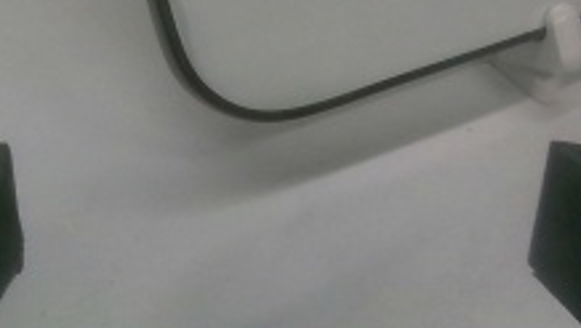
In this image, is the small white clip at (563, 36) over 40 cm away from the camera?

no

In this image, is point (78, 20) over 52 cm away from the camera?

no

In this image, is point (203, 4) over 30 cm away from the camera?

no

In this image, is point (275, 302) over 8.4 cm away from the camera?

yes

In this image, is point (163, 233) over 33 cm away from the camera?

no

